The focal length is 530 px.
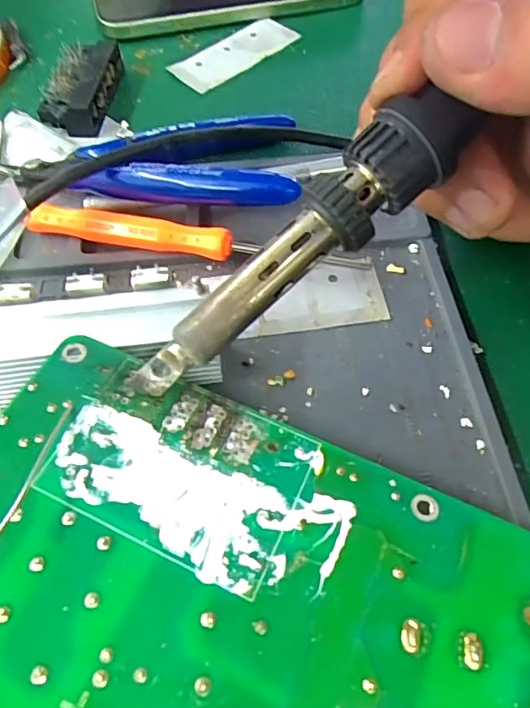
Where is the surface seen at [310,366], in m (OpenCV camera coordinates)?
(0.015, 0.004, 0.172)

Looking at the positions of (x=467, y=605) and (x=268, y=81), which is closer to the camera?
(x=467, y=605)

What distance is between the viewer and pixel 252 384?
0.554ft

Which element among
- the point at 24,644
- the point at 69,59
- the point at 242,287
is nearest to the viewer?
the point at 24,644

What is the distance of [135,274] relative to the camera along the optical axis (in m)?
0.150

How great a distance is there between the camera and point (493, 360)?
17.4 cm

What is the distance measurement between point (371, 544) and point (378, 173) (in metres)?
0.081

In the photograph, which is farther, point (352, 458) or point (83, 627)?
point (352, 458)

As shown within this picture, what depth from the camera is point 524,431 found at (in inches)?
6.34

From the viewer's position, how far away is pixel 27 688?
0.310ft

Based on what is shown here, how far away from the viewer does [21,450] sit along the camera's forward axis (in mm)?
119

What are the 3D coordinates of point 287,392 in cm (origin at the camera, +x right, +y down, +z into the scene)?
(0.7, 1.2, 16.7)

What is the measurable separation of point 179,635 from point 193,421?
45mm

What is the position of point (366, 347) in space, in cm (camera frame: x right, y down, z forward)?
(3.4, -0.2, 17.6)

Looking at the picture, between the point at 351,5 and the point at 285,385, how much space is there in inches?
9.38

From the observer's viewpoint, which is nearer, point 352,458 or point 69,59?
point 352,458

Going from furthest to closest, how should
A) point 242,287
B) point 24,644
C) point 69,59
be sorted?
point 69,59, point 242,287, point 24,644

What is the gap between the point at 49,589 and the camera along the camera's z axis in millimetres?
104

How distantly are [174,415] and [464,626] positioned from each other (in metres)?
0.076

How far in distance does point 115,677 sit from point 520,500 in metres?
0.112

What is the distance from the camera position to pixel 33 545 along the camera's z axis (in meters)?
0.108

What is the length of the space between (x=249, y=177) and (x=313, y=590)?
0.419 ft

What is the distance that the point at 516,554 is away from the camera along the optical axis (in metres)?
0.113
